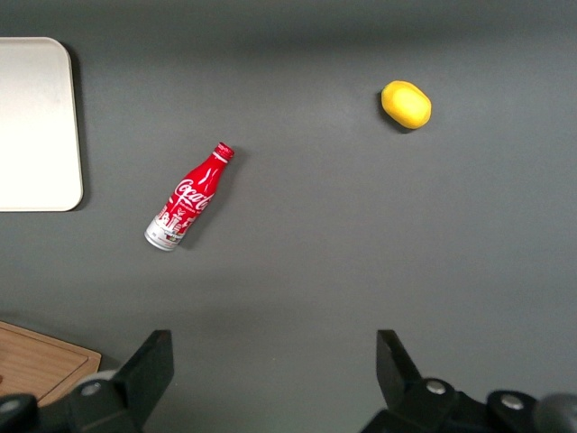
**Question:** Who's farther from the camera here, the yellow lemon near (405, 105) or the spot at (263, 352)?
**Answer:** The spot at (263, 352).

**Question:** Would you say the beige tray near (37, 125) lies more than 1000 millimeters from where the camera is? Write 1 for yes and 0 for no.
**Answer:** 0

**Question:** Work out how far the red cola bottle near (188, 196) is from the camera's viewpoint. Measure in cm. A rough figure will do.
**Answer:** 53 centimeters.

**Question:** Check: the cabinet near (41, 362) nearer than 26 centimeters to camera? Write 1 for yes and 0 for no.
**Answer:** 0

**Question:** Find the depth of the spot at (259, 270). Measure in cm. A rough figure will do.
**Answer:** 60 centimeters.

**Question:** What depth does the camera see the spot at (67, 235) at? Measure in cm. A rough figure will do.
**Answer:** 59 centimeters.

